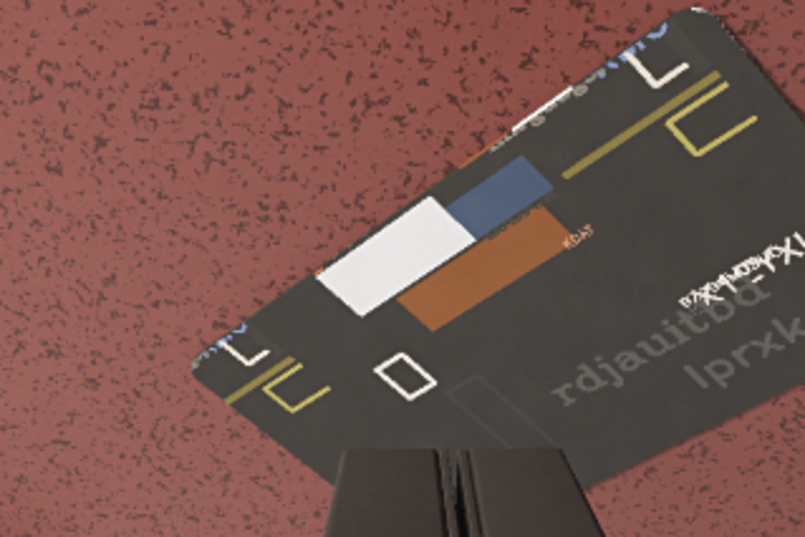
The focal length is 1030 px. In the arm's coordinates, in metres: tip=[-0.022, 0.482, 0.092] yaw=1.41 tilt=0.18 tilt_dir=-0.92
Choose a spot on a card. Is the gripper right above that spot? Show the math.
Card: pixel (589, 278)
Where the gripper would land: (459, 284)
Offset right in the image ~ 0.017 m
Offset up in the image ~ 0.003 m
Image right, in the arm's axes = (cos(yaw), sin(yaw)) = (cos(1.41), sin(1.41)) = (0.160, 0.987)
Image up, in the arm's axes = (-sin(yaw), cos(yaw)) = (-0.987, 0.160)
Move = offset right * image right + offset up * image up = 0.017 * (0.160, 0.987) + 0.003 * (-0.987, 0.160) = (0.000, 0.017) m
New position = tip + move = (-0.022, 0.482) + (0.000, 0.017) = (-0.022, 0.499) m
Length of the move = sqrt(0.000**2 + 0.017**2) = 0.017 m
Lined up (within 0.02 m)? 0.017 < 0.02, so yes
